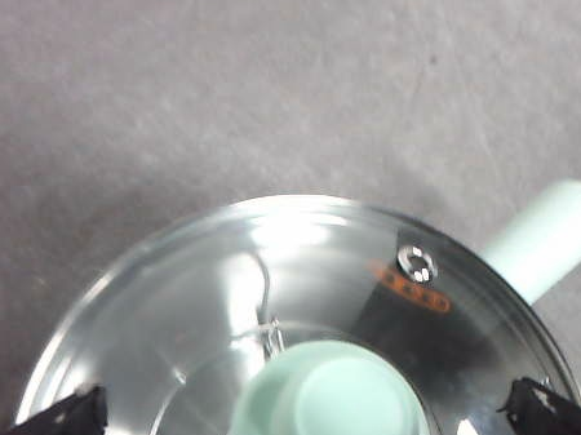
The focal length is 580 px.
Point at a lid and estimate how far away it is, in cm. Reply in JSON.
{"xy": [183, 322], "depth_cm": 18.8}
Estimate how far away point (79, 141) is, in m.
0.358
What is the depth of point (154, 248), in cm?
17.3
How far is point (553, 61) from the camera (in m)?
0.445
